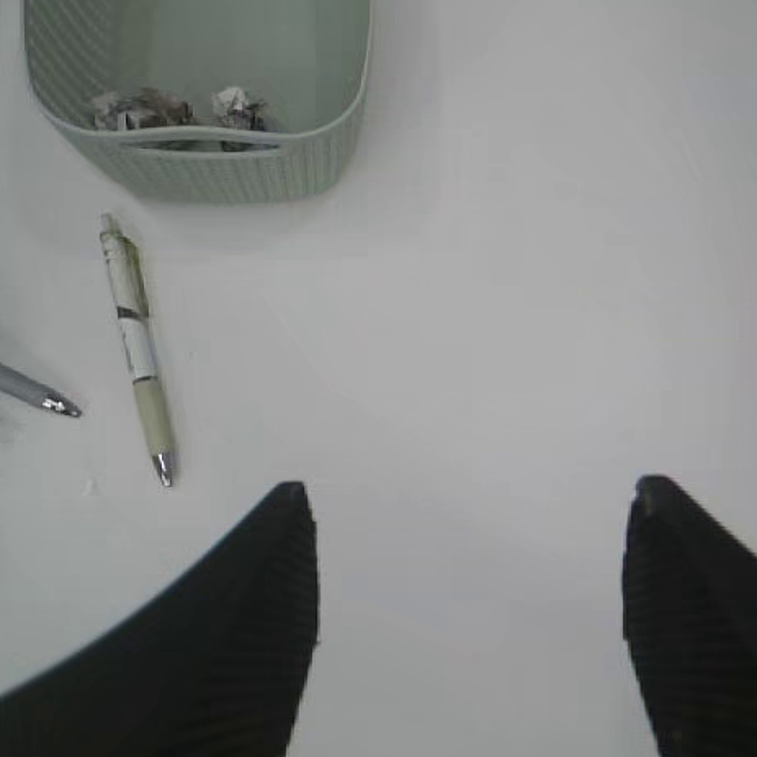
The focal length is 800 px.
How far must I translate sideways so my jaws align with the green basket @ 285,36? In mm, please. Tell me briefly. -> About 101 mm to the left.
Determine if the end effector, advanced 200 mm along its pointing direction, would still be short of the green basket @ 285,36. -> Yes.
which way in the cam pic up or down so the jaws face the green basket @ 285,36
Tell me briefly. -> Up in the wrist-cam view.
